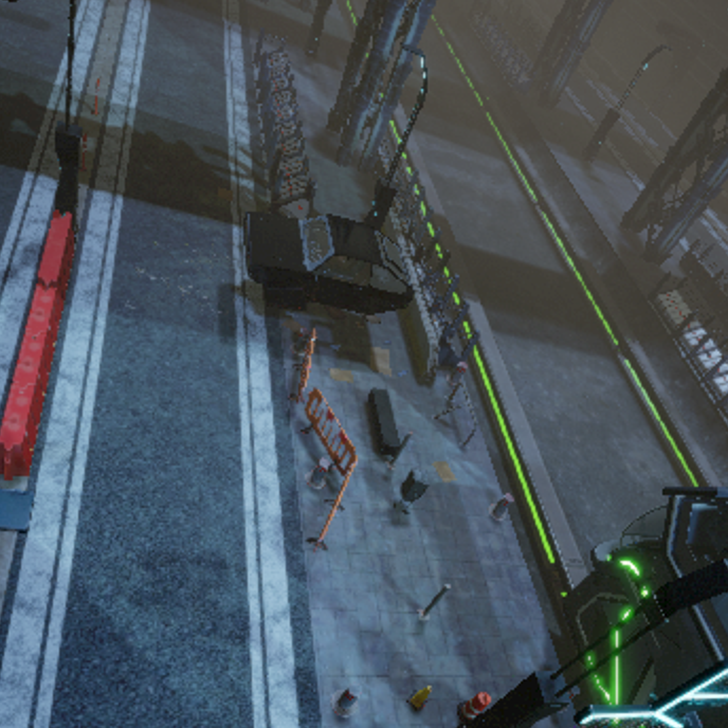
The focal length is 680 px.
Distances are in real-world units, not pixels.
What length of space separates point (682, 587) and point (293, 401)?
962cm

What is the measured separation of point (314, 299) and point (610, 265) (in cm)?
1736

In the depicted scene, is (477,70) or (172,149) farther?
(477,70)

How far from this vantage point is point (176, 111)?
77.5 feet

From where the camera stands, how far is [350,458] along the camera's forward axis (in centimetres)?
1347

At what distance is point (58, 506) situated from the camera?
36.9 feet

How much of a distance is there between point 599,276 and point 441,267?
36.3 ft

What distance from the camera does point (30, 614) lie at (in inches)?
382

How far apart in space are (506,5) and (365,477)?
54.2 meters

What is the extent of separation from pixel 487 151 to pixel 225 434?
2637cm

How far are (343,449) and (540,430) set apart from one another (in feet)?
25.0

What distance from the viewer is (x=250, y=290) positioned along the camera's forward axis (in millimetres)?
17807

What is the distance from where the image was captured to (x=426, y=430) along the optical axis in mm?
16143

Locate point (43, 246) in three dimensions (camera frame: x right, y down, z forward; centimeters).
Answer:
(-718, -246, 1624)

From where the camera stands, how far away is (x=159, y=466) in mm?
12601

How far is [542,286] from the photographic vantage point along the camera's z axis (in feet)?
88.2

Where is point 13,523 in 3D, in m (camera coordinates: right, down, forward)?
(-2.46, 1.15, 4.73)

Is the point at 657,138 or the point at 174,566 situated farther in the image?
the point at 657,138

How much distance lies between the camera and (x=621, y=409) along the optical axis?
22330 mm

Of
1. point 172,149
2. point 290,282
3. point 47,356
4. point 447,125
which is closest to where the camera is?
point 47,356

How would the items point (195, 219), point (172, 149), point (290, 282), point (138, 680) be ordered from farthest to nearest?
point (172, 149) > point (195, 219) > point (290, 282) > point (138, 680)

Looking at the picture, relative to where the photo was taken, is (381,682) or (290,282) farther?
(290,282)

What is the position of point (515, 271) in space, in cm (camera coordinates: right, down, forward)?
(586, -330, 2694)
